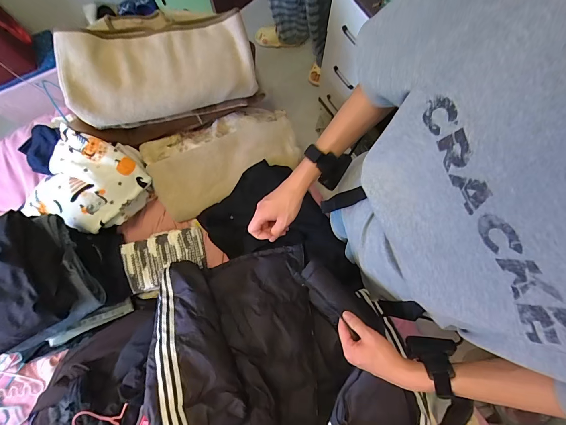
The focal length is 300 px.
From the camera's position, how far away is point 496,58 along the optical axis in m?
0.253

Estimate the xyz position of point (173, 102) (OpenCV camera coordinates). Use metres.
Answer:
(-0.318, -0.318, 0.881)

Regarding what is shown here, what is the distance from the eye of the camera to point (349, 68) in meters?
1.165

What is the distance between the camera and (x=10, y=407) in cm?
98.9

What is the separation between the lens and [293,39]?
1.845 m

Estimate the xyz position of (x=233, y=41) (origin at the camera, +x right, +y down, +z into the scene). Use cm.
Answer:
(-14.3, -49.5, 88.2)

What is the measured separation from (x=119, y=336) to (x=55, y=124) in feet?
2.781

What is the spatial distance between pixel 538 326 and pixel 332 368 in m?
0.657

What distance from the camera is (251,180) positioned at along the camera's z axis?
0.987 metres

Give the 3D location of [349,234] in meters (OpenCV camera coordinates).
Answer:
(0.134, 0.044, 0.615)

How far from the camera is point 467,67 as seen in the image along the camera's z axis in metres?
0.277

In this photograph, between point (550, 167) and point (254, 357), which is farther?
point (254, 357)

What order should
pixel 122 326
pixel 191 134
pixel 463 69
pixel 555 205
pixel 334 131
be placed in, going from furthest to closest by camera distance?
pixel 191 134, pixel 122 326, pixel 334 131, pixel 463 69, pixel 555 205

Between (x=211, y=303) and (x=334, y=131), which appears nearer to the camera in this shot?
(x=334, y=131)

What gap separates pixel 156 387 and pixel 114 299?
384 mm

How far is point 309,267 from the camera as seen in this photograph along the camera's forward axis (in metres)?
0.588

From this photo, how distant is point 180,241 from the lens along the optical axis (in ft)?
3.285

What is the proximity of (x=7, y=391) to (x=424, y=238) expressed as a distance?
1.331m

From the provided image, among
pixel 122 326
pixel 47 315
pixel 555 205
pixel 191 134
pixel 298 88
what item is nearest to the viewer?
pixel 555 205

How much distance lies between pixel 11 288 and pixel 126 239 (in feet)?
1.268

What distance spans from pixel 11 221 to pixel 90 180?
225mm

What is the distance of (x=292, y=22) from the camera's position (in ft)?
5.581

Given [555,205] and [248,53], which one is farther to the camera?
[248,53]
